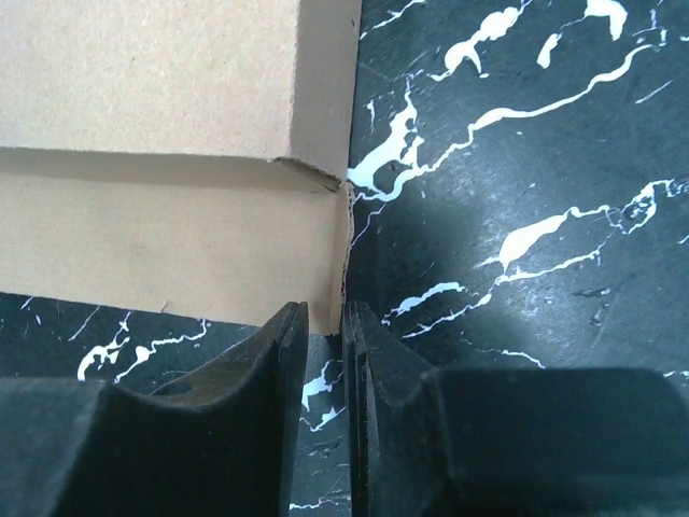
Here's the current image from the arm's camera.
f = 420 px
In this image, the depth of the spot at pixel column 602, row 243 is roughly 14.4 cm.
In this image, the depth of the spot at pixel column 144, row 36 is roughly 11.4 cm.
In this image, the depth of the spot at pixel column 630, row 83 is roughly 13.8 cm.
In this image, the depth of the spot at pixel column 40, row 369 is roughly 20.0 cm.
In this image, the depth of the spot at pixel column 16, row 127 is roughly 12.8 cm.
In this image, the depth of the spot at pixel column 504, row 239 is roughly 15.1 cm.
